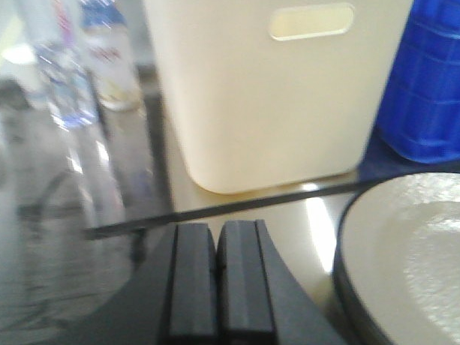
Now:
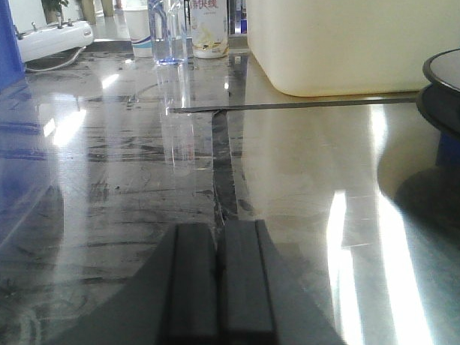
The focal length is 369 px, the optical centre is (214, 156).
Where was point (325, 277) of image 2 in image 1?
out of view
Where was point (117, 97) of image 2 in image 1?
[17, 209]
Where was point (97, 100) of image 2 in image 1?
out of view
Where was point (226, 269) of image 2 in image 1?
on the gripper
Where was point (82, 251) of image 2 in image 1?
out of view
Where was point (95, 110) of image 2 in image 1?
out of view
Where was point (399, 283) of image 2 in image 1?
out of view
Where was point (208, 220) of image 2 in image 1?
out of view
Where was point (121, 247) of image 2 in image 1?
out of view
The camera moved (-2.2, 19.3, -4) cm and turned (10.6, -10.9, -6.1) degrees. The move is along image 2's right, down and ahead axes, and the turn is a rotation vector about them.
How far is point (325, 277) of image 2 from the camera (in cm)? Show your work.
In image 1: out of view, so can't triangulate
Depth by eye ≈ 19.8 cm
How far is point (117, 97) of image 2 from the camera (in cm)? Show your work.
In image 1: (17, 209)
Lens distortion: small
Without the rotation = (17, 209) rotated by (-10.6, 10.9, 6.1) degrees = (87, 257)
Disparity in y = 257 - 97 = 160 px
Pixels from centre = 257 - 156 = 101 px
Depth = (focal length * move down - pixels from centre * move ahead) / disparity = (369 * 19.3 - 101 * (-4)) / 160 = (7121.7 - (-404)) / 160 = 7525.7 / 160 = 47.0 cm
